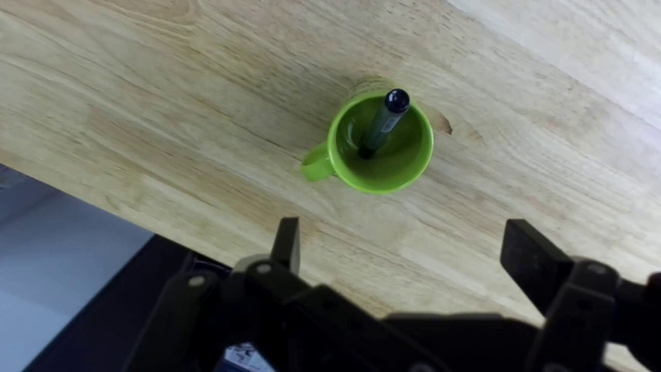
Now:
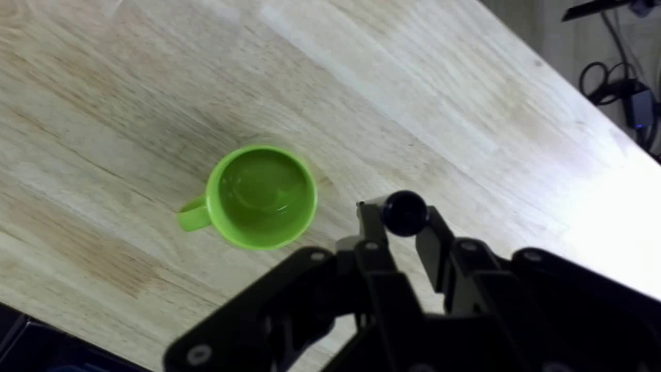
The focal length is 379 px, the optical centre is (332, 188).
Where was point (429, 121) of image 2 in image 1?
[593, 60]
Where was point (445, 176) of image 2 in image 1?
[608, 118]
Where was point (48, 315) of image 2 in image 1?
[236, 263]
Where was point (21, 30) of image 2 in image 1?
[194, 24]
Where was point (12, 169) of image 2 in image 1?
[199, 147]
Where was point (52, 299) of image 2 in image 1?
[238, 251]
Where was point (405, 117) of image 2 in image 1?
[565, 59]
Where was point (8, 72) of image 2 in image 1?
[187, 64]
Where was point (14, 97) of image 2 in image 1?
[194, 86]
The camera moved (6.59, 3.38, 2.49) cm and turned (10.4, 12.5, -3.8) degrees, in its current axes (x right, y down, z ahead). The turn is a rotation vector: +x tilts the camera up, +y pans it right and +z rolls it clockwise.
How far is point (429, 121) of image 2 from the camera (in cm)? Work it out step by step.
In image 1: (593, 60)
Lens distortion: small
Corrected for the turn = (593, 60) rotated by (-10.4, -12.5, 3.8) degrees = (483, 155)
Shift in x = 483 - 429 = 54 px
Pixels from centre = 483 - 332 = 151 px
Depth = (focal length · move right - pixels from centre · move ahead) / shift = (379 · 6.59 - 151 · 2.49) / 54 = (2497.61 - 375.99) / 54 = 2121.62 / 54 = 39.3 cm
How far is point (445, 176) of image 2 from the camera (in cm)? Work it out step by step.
In image 1: (608, 118)
Lens distortion: small
Corrected for the turn = (608, 118) rotated by (-10.4, -12.5, 3.8) degrees = (496, 205)
Shift in x = 496 - 445 = 51 px
Pixels from centre = 496 - 332 = 164 px
Depth = (focal length · move right - pixels from centre · move ahead) / shift = (379 · 6.59 - 164 · 2.49) / 51 = (2497.61 - 408.36) / 51 = 2089.25 / 51 = 41.0 cm
